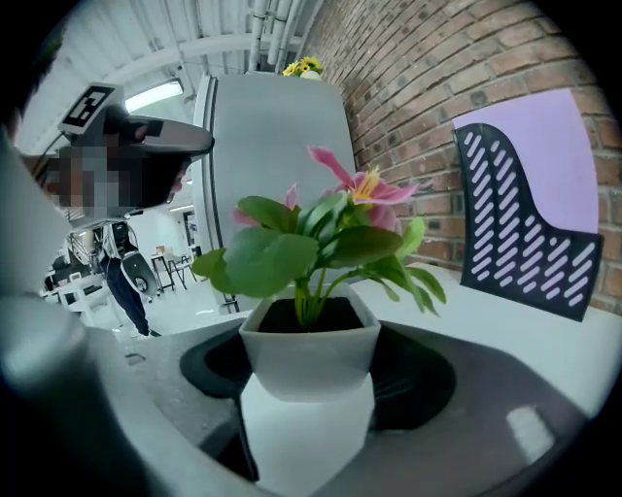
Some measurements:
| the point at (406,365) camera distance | 54 mm |
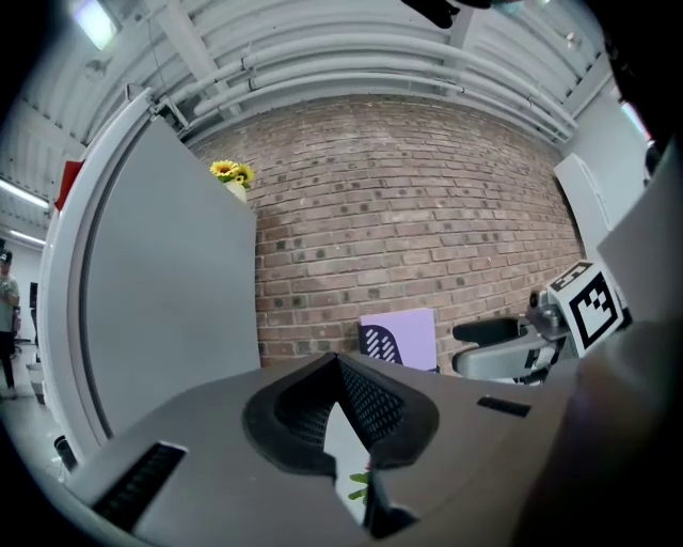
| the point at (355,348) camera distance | 556 mm |
